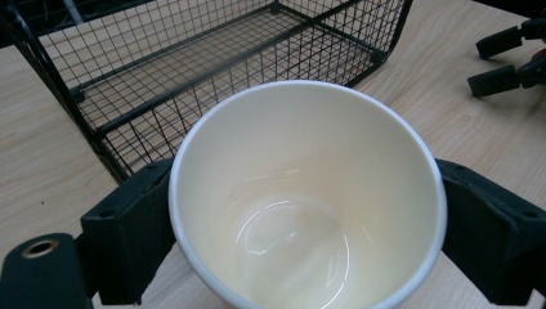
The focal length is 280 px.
Of the point at (143, 90) and the point at (295, 130), the camera is farther from the point at (143, 90).
In camera coordinates, the point at (9, 140) has a depth of 26 cm.
In the real scene, the point at (323, 174) and the point at (438, 112) are separated by 23 cm, point to point.
